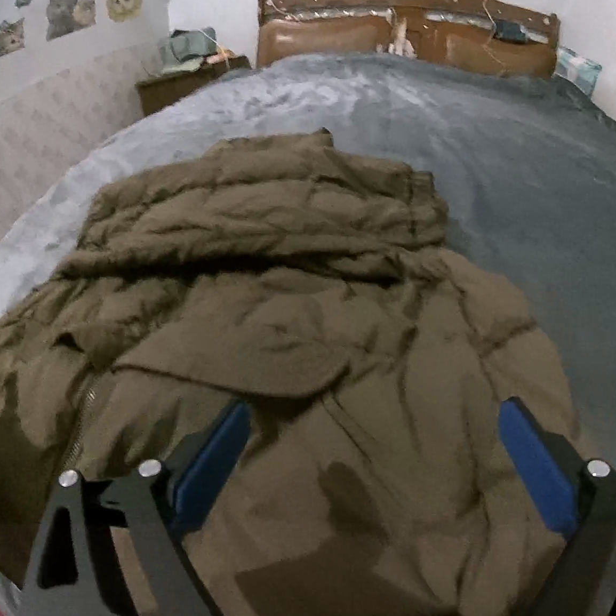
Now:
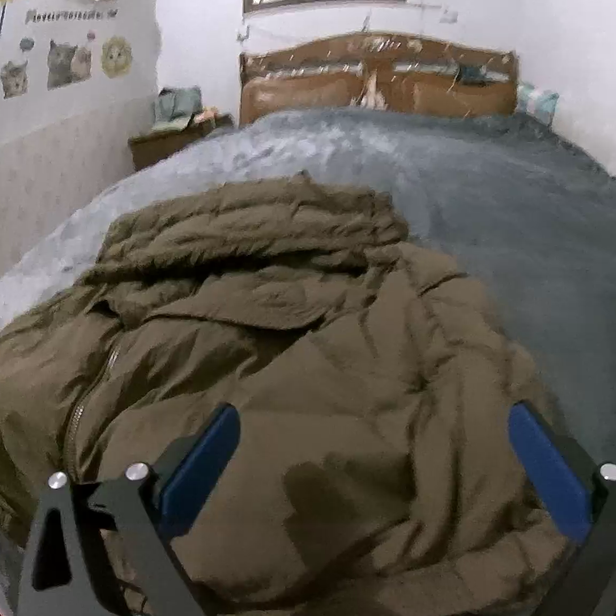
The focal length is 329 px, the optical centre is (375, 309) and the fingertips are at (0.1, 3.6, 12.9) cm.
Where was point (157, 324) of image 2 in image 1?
[129, 380]
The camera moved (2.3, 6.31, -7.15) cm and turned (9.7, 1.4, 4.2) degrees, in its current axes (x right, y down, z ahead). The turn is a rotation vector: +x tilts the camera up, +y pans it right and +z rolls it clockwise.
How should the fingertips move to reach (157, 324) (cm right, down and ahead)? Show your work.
Same point in image 1: (129, 380)
Lens distortion: too large to triangulate
Depth by eye ≈ 20.5 cm
Right of the camera ≈ -16.2 cm
Down from the camera ≈ 1.1 cm
From the fingertips = (right, down, depth) - fingertips = (-16.2, 1.1, 20.5) - (0.1, 3.6, 12.9) = (-16.3, -2.5, 7.6) cm
Between the fingers? no
